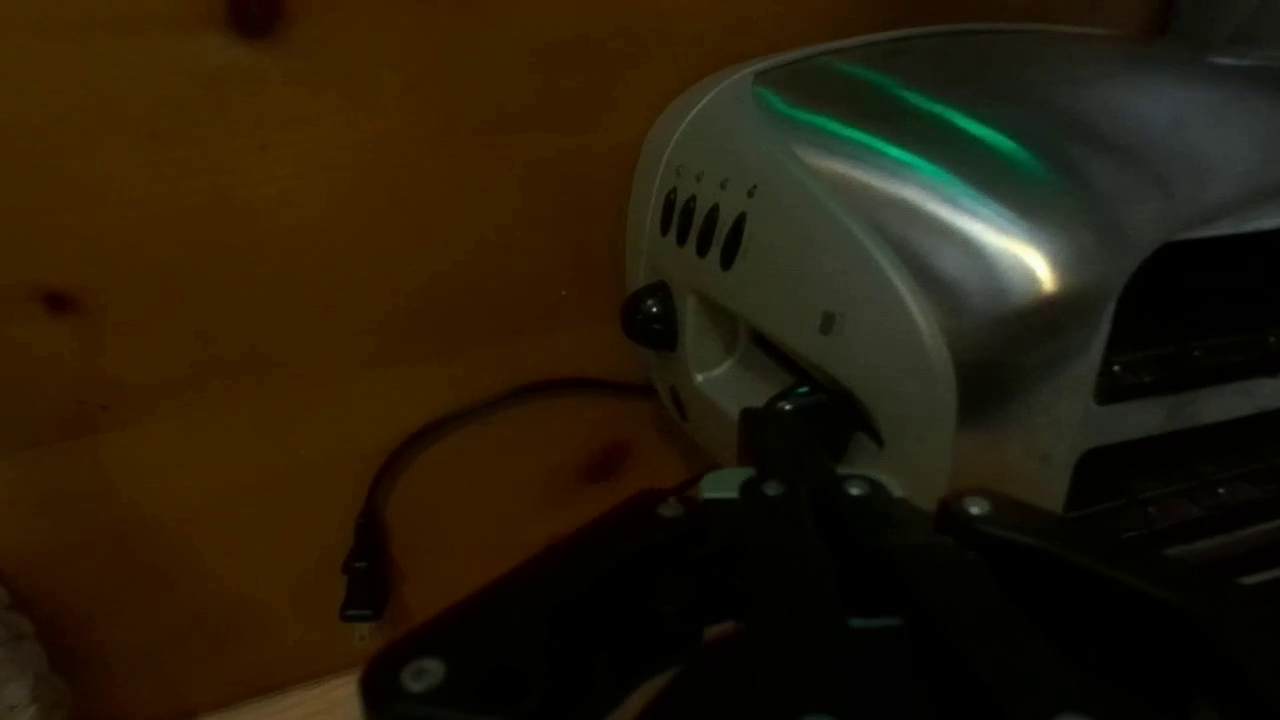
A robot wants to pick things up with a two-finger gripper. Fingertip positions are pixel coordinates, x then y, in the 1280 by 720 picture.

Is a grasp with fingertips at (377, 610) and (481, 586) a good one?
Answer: No

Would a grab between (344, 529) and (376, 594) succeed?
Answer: No

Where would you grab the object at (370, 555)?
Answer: [[313, 573], [407, 553]]

